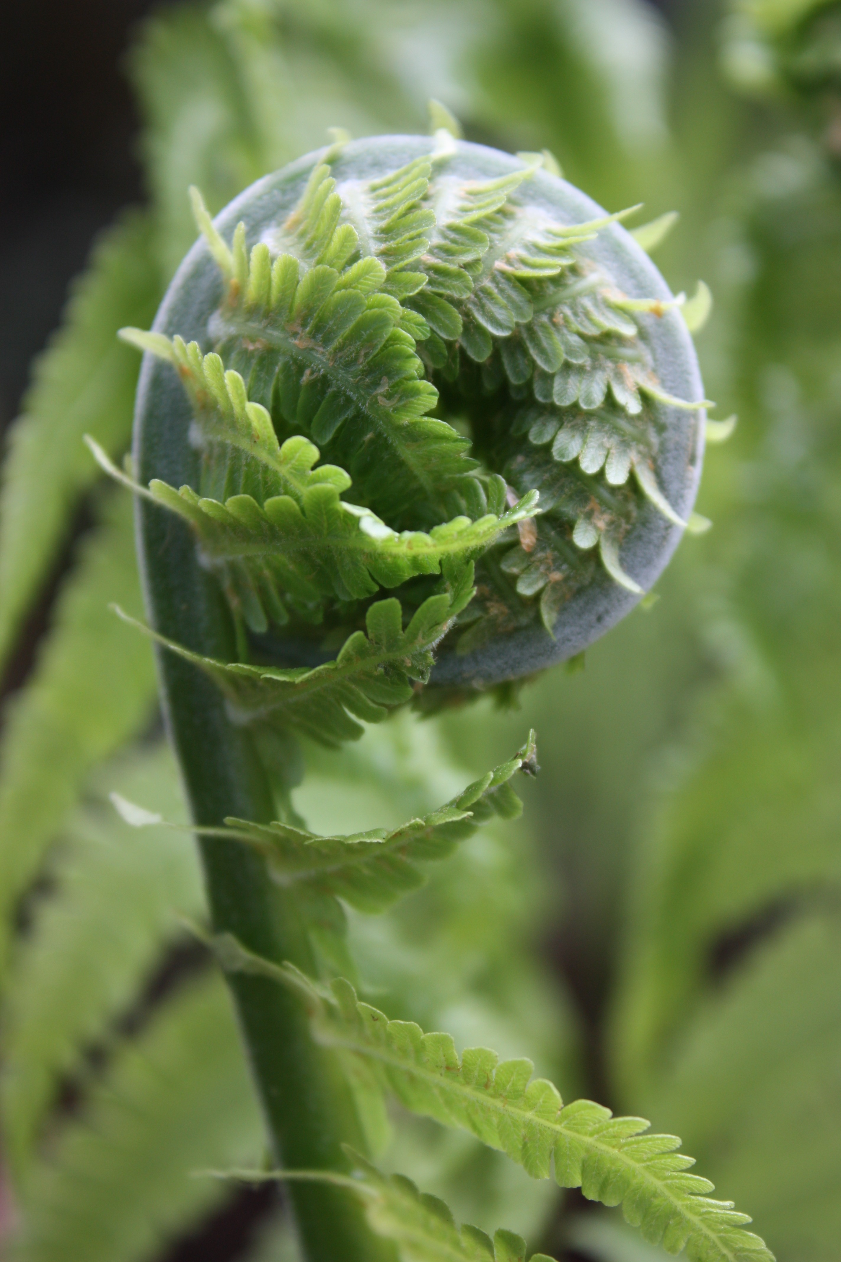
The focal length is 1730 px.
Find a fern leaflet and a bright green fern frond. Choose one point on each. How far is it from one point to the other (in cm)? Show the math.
Fern leaflet: pixel (373, 850), depth ≈ 11.8 cm
Bright green fern frond: pixel (304, 519), depth ≈ 11.0 cm
Offset across the image ≈ 2.2 cm
Depth offset = 11.8 − 11.0 = 0.8 cm
Distance = √(offset across the image² + depth offset²) = √(2.2² + 0.8²) = 2.3 cm
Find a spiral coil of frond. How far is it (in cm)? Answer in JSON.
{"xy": [377, 384], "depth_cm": 11.1}
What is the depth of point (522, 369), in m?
0.116
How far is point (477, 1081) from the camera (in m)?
0.115
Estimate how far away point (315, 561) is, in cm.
11.2
